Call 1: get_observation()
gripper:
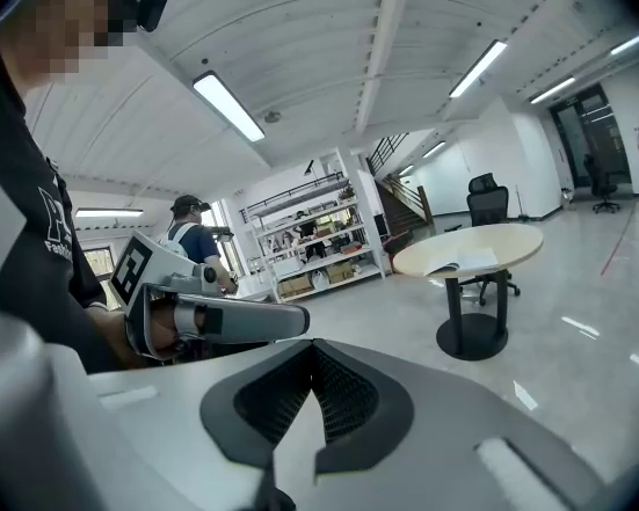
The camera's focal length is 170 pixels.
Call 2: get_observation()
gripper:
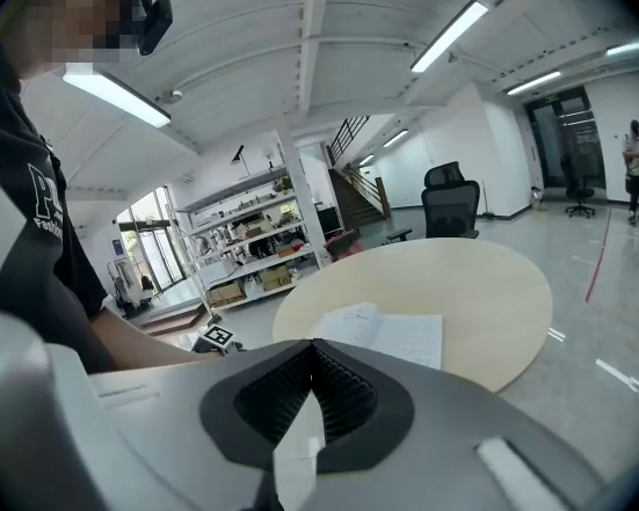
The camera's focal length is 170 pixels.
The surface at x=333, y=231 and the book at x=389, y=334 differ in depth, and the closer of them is the book at x=389, y=334.
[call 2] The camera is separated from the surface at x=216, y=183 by 5.61 meters.
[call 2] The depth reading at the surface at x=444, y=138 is 3.14 meters.
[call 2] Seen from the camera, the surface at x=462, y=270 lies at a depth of 0.51 meters.
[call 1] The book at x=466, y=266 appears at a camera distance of 0.64 meters.
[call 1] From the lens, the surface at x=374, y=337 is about 1.54 meters away.
